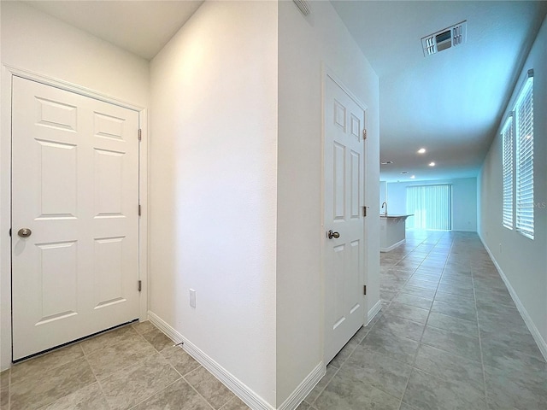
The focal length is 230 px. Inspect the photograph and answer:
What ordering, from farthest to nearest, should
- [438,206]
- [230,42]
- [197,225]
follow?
[438,206] > [197,225] > [230,42]

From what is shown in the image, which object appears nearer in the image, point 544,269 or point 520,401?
point 520,401

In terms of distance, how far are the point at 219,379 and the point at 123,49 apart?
2.88 metres

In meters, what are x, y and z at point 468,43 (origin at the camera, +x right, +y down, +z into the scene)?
(1.71, -1.41, 2.00)

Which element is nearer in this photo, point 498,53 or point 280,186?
point 280,186

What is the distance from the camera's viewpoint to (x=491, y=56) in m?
2.18

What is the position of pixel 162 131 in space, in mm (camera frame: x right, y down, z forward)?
(-1021, -682, 2102)

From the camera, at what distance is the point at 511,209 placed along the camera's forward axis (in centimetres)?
322

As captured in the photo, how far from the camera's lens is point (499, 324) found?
2191 mm

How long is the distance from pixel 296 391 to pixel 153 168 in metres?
2.13

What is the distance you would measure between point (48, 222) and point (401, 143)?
19.3ft

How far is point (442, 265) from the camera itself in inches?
173

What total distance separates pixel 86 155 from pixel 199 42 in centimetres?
132

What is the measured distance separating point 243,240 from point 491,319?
2703 millimetres

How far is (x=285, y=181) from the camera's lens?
1.22 metres

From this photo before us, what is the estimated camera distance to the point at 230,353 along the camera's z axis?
4.69ft

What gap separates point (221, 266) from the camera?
4.86 ft

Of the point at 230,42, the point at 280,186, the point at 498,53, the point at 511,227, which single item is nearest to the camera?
the point at 280,186

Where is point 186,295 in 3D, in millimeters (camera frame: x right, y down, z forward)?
(-687, 721, 1804)

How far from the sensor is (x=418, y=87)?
2734 mm

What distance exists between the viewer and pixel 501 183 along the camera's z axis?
13.6 ft

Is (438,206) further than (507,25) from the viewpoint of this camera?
Yes

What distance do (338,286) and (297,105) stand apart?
1291mm
